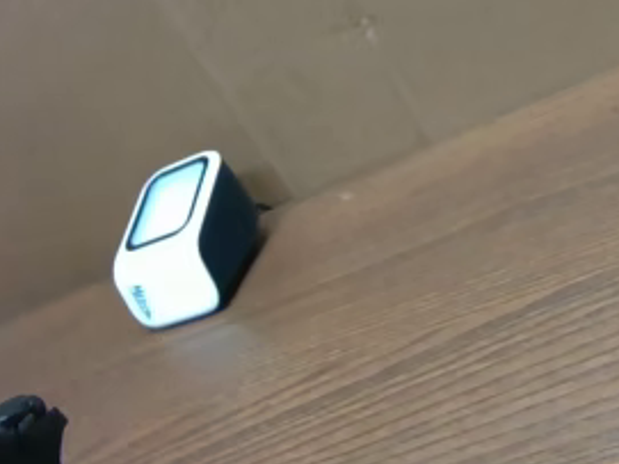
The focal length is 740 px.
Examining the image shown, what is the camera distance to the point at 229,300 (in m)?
0.619

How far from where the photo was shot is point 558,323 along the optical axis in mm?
372

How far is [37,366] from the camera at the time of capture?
2.407ft

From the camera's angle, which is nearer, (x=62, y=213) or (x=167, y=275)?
(x=167, y=275)

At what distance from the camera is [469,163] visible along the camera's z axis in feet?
1.878

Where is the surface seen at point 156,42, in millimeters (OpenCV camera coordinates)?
(-129, -165, 666)

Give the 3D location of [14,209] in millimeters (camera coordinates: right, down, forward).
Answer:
(-295, -26, 829)

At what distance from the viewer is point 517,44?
57.5 cm

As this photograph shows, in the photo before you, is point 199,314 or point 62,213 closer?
point 199,314

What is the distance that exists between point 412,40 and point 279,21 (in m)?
0.112

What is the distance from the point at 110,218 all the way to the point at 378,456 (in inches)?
19.63

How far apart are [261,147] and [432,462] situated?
16.07 inches

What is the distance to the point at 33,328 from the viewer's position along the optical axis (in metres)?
0.834

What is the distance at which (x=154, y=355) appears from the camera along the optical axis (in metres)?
0.618

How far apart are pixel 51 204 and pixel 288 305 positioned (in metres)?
0.362

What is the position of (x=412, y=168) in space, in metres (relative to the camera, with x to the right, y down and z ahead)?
(0.089, -0.055, 0.630)

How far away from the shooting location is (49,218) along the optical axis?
0.824m

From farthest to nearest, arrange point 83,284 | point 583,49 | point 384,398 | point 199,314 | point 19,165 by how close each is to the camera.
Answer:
point 83,284 → point 19,165 → point 199,314 → point 583,49 → point 384,398

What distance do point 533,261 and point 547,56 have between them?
0.742 feet

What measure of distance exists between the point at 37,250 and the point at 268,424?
1.600 ft

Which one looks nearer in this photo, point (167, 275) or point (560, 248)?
point (560, 248)

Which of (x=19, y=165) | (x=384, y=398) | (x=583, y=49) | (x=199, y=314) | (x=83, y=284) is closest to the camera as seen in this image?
(x=384, y=398)

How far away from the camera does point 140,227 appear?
0.647 metres
